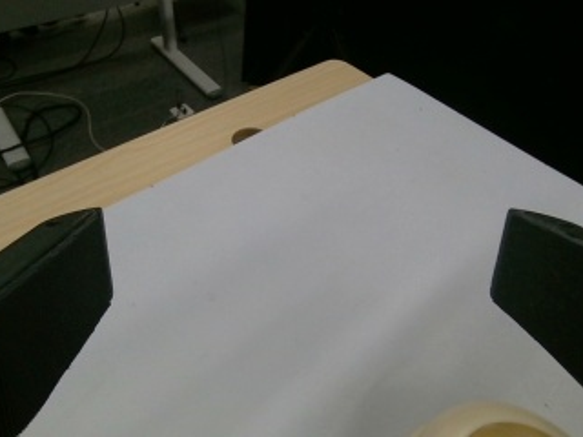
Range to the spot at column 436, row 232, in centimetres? 40.7 centimetres
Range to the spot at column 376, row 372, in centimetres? 30.9 centimetres
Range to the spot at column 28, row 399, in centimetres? 6.2 centimetres
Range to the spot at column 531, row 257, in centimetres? 8.7 centimetres
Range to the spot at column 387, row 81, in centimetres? 57.7 centimetres
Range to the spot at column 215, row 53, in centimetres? 178.4 centimetres
